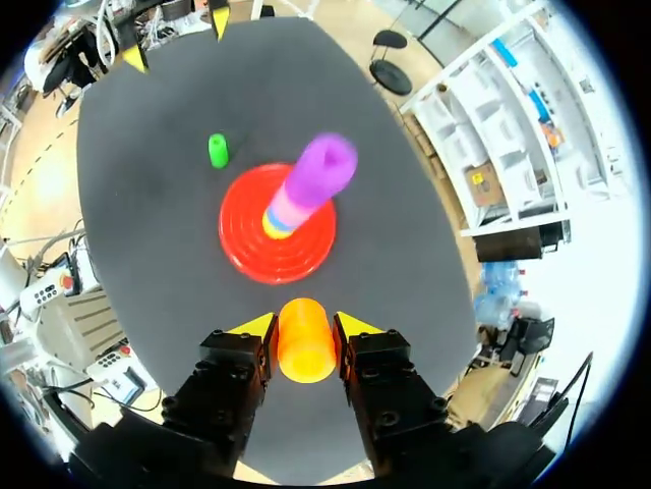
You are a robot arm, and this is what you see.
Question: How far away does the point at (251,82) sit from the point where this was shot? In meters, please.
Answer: approximately 0.326 meters

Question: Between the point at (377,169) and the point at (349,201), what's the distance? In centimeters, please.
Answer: approximately 9.4 centimeters

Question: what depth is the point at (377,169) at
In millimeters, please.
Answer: approximately 380 millimeters

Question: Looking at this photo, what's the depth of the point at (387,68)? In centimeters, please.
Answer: approximately 99.5 centimeters

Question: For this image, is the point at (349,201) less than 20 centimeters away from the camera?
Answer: no

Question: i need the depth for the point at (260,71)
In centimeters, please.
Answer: approximately 33.4 centimeters

